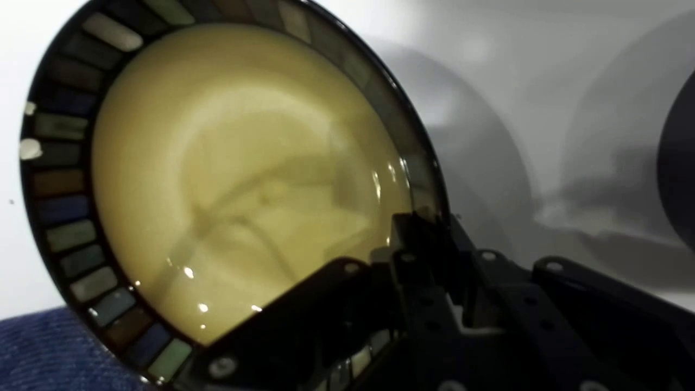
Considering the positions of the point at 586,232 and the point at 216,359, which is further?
the point at 586,232

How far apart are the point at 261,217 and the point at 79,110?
3.95 inches

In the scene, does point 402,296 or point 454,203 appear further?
point 454,203

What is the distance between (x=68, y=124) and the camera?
18.9cm

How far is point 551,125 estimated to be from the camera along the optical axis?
0.699 feet

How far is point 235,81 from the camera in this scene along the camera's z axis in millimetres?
198

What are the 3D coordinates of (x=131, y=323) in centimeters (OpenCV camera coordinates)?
(-10.9, 6.3, 19.8)

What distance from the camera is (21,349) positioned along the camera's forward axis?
243 millimetres

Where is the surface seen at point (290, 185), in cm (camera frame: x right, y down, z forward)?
(-3.2, -0.6, 21.2)

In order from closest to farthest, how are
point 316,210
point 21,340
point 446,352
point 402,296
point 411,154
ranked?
1. point 446,352
2. point 402,296
3. point 411,154
4. point 316,210
5. point 21,340

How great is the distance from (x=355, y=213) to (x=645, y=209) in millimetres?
159

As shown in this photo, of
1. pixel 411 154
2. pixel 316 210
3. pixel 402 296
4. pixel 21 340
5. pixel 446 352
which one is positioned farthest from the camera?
pixel 21 340

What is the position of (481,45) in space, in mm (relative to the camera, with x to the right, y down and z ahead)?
(67, -78, 206)

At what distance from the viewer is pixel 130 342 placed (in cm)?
19.1

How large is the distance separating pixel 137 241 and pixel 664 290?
0.30 metres

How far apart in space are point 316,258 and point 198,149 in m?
0.09

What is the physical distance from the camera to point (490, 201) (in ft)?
0.75

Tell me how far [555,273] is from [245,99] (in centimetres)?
15.9

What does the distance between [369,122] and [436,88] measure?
0.161ft

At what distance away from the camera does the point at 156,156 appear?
212 millimetres

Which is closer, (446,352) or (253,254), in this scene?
(446,352)

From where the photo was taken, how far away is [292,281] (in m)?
0.22

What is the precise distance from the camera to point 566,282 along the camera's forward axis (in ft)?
0.37
